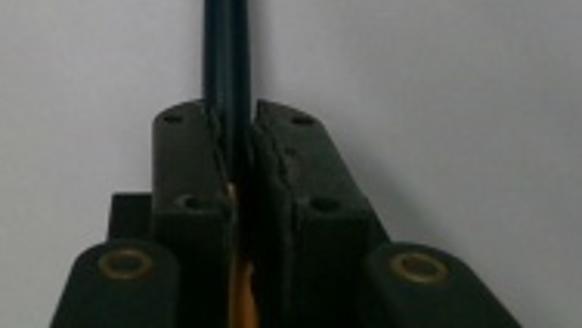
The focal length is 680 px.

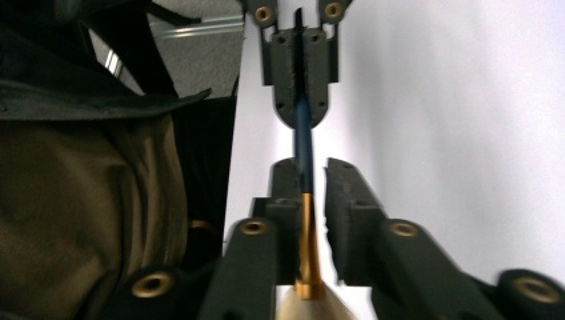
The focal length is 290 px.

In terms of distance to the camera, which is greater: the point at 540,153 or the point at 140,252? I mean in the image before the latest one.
The point at 540,153 is further away.
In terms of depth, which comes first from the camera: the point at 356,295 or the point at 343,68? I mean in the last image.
The point at 356,295 is closer to the camera.
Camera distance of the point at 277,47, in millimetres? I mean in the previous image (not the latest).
119mm, roughly.
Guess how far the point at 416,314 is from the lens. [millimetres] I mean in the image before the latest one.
65mm, roughly.
